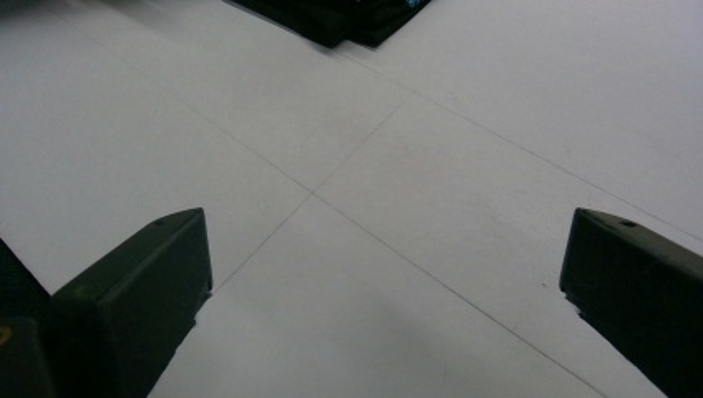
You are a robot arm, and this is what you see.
camera to pixel 484,259 distance pls
(in mm) 165
Work out how far pixel 184,291 is from the camera's viewpoint. (in mm) 77
between pixel 282,304 and pixel 601,131 which is further from camera pixel 601,131
Of pixel 335,203 and pixel 254,105, which sits deeper in the scene? pixel 254,105
What's the camera's distance to pixel 262,125, in mm? 206
Pixel 484,259 to pixel 262,125, how far, in mm? 138
